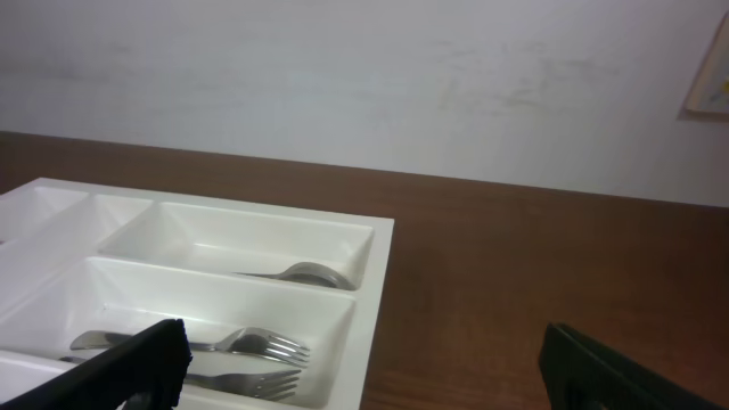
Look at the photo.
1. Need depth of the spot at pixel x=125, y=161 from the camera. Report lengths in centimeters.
The distance from the camera to the spot at pixel x=125, y=161 comes out to 62 cm.
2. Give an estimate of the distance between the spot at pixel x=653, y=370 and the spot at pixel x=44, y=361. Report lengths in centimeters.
Going straight from the spot at pixel x=653, y=370 to the spot at pixel x=44, y=361 covers 44 cm.
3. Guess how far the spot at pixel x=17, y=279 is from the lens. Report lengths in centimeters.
The spot at pixel x=17, y=279 appears at a camera distance of 34 cm.
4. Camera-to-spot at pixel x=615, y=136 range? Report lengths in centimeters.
The estimated depth of the spot at pixel x=615, y=136 from the camera is 55 cm.
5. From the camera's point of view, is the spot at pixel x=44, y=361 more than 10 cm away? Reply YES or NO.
YES.
